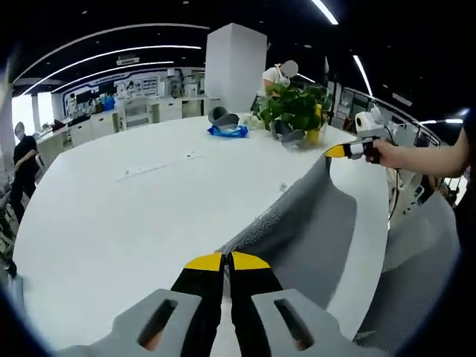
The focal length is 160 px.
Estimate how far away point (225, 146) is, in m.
0.579
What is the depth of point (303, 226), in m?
0.247
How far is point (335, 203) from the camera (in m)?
0.308
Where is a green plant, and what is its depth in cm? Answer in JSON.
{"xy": [291, 104], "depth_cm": 60.8}
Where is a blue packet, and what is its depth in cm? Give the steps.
Location: (240, 132)
Edge pixels: (208, 131), (248, 131)
Apparent size = 248 - 208 = 40 px
Real size: about 17.4 cm
Depth = focal length * real size / apparent size = 160 * 17.4 / 40 = 69.6 cm
